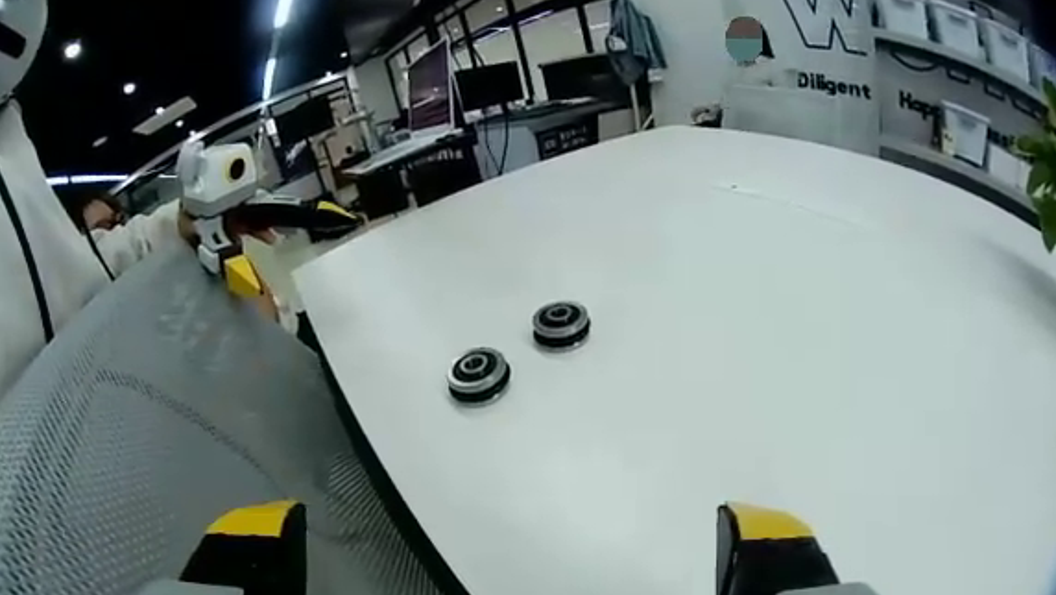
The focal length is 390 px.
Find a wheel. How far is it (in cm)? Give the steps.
Position in the image: (477, 374)
Edges: (447, 376), (510, 376)
Size in pixels = 510 - 447 = 63 px
True size ~ 4.2 cm
Depth = focal length * true size / size in pixels = 390 * 4.2 / 63 = 26.0 cm
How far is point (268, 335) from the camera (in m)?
0.334
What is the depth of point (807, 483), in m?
0.143
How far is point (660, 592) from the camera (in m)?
0.131
